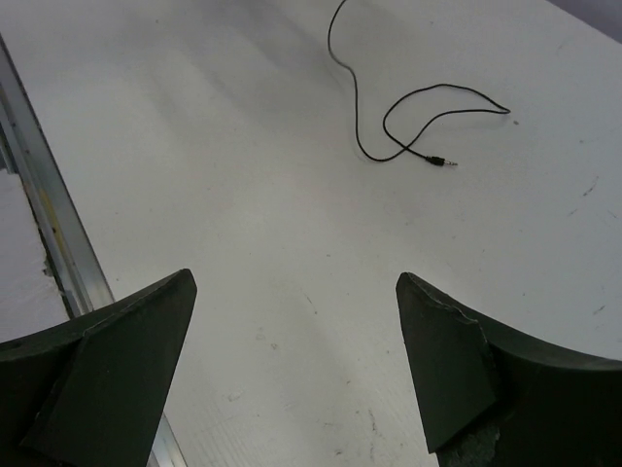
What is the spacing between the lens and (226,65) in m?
0.52

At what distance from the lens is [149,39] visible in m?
0.55

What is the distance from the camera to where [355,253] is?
1.250ft

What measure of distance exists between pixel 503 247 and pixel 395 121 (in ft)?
0.64

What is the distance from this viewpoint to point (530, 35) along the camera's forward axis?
0.52m

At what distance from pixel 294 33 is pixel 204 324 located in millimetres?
429

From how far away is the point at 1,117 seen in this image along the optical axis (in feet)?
1.65

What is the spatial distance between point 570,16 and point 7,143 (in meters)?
0.78

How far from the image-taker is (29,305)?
36.7 centimetres

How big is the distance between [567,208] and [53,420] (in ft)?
1.50

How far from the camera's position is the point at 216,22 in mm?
565

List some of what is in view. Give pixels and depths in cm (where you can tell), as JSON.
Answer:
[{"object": "cable", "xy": [436, 161]}, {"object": "aluminium rail", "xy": [58, 243], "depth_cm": 40.5}]

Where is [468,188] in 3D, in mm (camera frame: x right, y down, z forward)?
(171, -55, 411)

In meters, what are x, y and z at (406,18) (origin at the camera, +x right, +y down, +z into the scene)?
(0.139, -0.321, 0.550)

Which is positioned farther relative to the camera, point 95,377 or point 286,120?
point 286,120

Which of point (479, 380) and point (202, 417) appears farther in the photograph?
point (202, 417)

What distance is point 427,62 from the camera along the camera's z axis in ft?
1.66

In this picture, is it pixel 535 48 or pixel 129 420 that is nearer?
pixel 129 420
